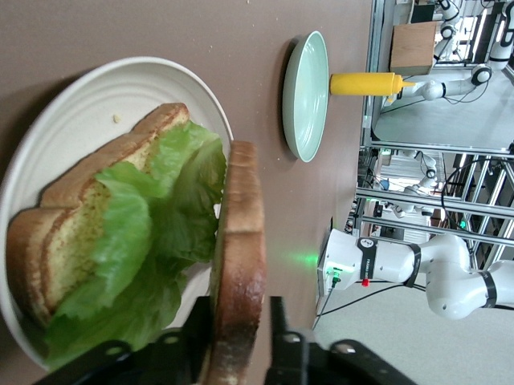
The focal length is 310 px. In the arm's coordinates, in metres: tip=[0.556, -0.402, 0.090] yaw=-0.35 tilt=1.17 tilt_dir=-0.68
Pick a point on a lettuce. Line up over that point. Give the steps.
Lettuce: pixel (159, 218)
Going straight down, the gripper lands at: (151, 285)
Offset right in the picture ≈ 0.016 m
Offset up in the picture ≈ 0.038 m
Picture right, in the arm's axes = (cos(yaw), sin(yaw)) = (cos(-0.35), sin(-0.35)) = (0.939, -0.343)
Picture up, in the arm's axes = (-sin(yaw), cos(yaw)) = (0.343, 0.939)
Move = offset right * picture right + offset up * picture up = 0.016 * (0.939, -0.343) + 0.038 * (0.343, 0.939) = (0.028, 0.030) m
New position = tip + move = (0.556, -0.402) + (0.028, 0.030) = (0.584, -0.372) m
Length of the move = sqrt(0.028^2 + 0.030^2) = 0.041 m
Lined up to begin with (within 0.02 m)? 0.041 >= 0.02, so no
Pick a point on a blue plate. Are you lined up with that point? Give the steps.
Blue plate: pixel (306, 82)
Going straight down, the gripper lands at: (151, 285)
Offset right in the picture ≈ 0.429 m
Offset up in the picture ≈ 0.098 m
Picture right, in the arm's axes = (cos(yaw), sin(yaw)) = (cos(-0.35), sin(-0.35)) = (0.939, -0.343)
Picture up, in the arm's axes = (-sin(yaw), cos(yaw)) = (0.343, 0.939)
Move = offset right * picture right + offset up * picture up = 0.429 * (0.939, -0.343) + 0.098 * (0.343, 0.939) = (0.436, -0.055) m
New position = tip + move = (0.556, -0.402) + (0.436, -0.055) = (0.992, -0.457) m
Length of the move = sqrt(0.436^2 + (-0.055)^2) = 0.439 m
Lined up (within 0.02 m)? 0.439 >= 0.02, so no
